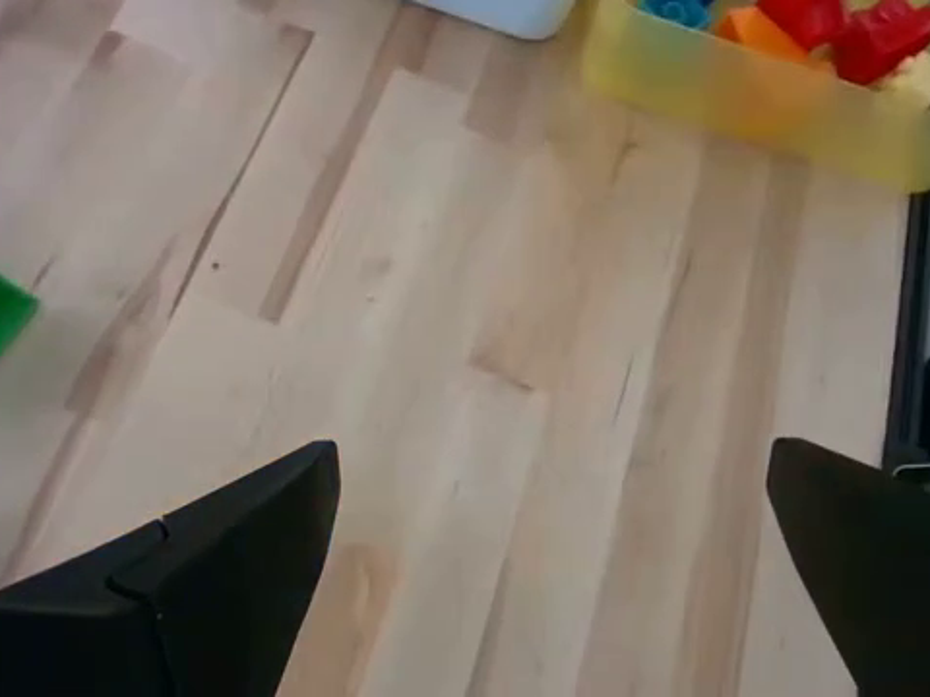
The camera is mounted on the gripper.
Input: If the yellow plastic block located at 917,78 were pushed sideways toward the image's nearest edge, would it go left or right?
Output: right
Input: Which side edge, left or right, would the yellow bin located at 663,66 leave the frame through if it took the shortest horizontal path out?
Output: right
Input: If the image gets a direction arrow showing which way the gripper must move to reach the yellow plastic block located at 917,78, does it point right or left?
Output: right
